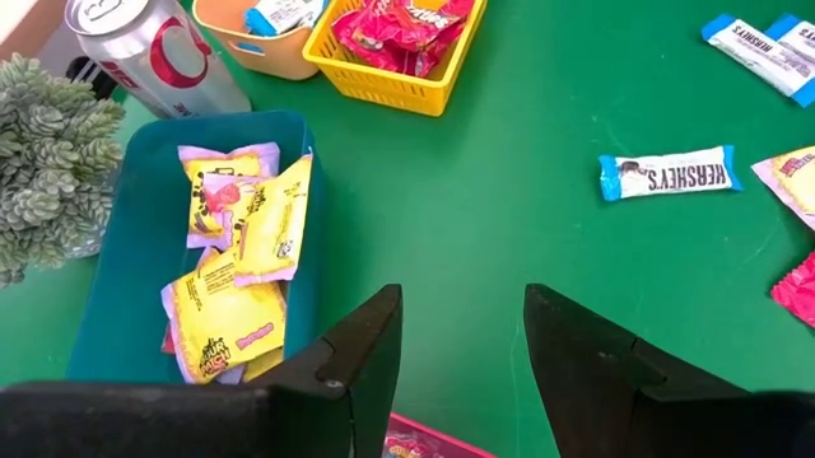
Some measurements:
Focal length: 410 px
The physical width of the yellow packet seen at (227, 318) comes out to 8 cm.
From the yellow packet seen at (227, 318) to the blue bin seen at (145, 258) it is 8 cm.
